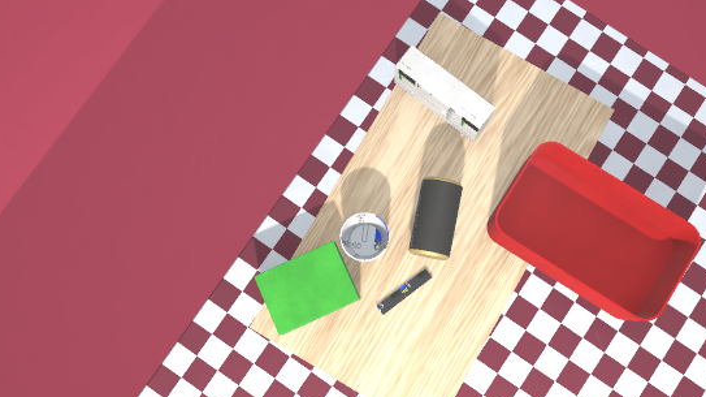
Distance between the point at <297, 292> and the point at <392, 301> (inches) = 6.0
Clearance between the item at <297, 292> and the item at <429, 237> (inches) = 4.0
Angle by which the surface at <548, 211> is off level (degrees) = 0
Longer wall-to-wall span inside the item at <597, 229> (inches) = 10.9
